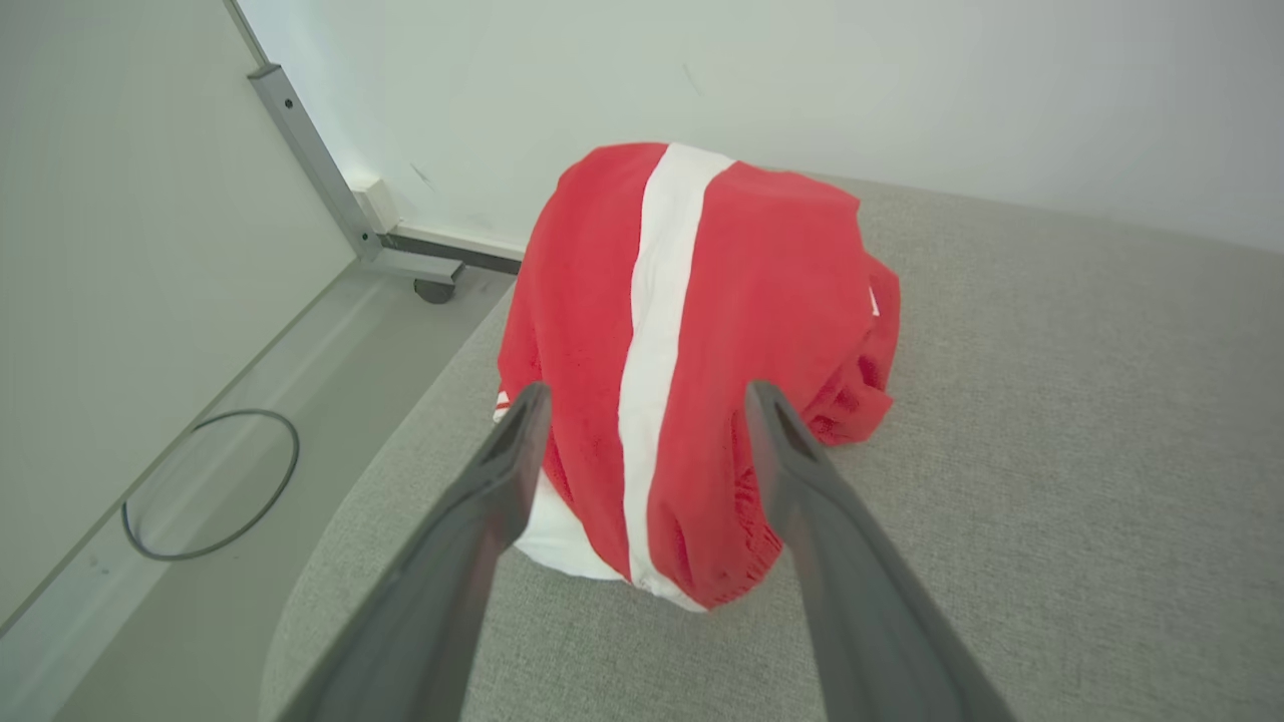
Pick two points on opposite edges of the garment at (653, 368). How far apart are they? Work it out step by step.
Physical size: about 18.4 cm
Edge pixels: (506, 331), (876, 425)
Apparent size = sqrt((876 - 506)^2 + (425 - 331)^2) = 382 px
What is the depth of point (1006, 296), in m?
0.29
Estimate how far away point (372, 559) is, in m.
0.24
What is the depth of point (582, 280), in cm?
22.9
